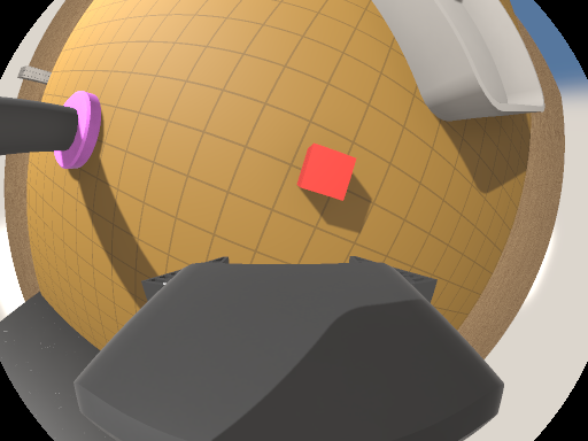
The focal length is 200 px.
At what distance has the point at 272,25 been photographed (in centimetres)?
12.1

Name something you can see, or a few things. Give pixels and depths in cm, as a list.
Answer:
- block (326, 171): 12.7 cm

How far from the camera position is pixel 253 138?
0.15m

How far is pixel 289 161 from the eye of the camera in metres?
0.15

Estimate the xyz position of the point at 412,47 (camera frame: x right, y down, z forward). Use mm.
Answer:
(110, -160, 115)

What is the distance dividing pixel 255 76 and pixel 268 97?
0.90 inches

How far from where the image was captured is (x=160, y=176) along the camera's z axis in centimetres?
14.8

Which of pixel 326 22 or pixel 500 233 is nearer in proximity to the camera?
pixel 326 22

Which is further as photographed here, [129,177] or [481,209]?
[481,209]

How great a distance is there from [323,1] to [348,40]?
0.191 ft

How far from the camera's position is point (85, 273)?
0.16 m

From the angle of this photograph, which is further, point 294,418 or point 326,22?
point 326,22

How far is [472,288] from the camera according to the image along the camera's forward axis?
0.678ft

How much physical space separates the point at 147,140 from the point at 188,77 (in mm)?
67

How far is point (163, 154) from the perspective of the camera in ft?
0.47

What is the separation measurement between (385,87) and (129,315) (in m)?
0.38

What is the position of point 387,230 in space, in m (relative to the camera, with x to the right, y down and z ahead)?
(0.086, 0.009, 0.172)

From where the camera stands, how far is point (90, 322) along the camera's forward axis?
18.3 centimetres
